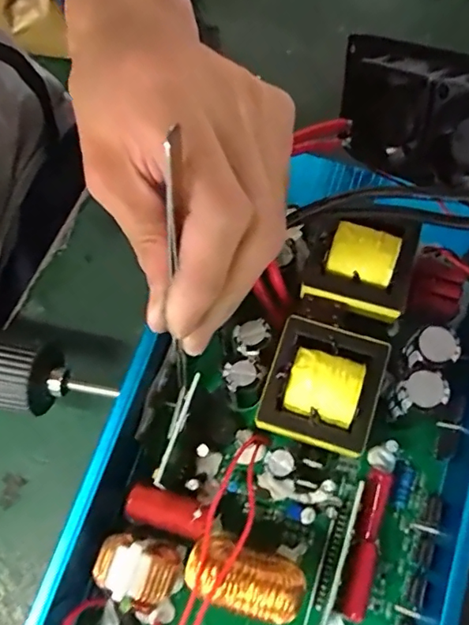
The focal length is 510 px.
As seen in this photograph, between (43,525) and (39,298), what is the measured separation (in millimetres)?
113

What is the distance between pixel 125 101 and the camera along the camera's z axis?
6.55 inches

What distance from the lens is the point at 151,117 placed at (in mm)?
160

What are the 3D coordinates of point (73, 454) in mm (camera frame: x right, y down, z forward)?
(-75, 68, 244)

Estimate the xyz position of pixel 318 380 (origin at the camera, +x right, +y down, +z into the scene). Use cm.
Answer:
(3.3, 2.8, 19.7)

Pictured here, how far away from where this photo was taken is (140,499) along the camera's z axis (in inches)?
7.64

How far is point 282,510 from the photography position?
20.9 cm

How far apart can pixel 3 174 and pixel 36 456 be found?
0.24 metres

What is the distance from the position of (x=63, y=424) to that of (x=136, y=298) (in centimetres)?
7.1

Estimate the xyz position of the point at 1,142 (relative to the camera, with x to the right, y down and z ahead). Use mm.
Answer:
(-167, -120, 399)

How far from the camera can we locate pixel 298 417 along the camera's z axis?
19.7 cm

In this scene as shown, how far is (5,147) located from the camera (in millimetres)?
400

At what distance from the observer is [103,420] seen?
0.810ft

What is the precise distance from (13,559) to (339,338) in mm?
177

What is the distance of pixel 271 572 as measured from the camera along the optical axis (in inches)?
6.45

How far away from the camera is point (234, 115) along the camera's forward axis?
6.75 inches

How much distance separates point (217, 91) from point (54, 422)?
0.17 metres
